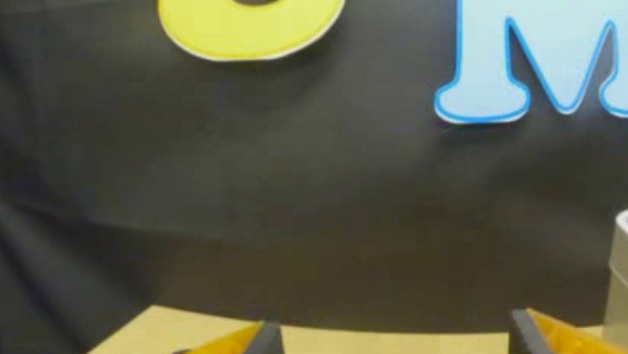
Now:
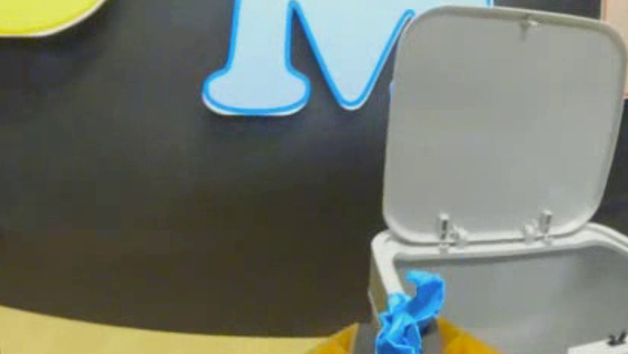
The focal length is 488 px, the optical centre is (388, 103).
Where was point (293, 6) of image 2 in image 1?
[509, 23]
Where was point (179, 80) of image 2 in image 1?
[405, 94]
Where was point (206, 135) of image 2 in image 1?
[436, 143]
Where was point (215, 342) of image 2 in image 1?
[430, 339]
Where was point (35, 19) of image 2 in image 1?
[263, 43]
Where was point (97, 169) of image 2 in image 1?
[329, 179]
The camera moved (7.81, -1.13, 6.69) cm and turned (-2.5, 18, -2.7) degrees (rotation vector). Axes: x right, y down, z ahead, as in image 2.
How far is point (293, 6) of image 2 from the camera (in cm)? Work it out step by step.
In image 1: (509, 23)
Lens distortion: too large to triangulate
Depth by eye ≈ 55.7 cm
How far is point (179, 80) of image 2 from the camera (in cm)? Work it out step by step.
In image 1: (405, 94)
Lens distortion: too large to triangulate
Depth by eye ≈ 53.0 cm
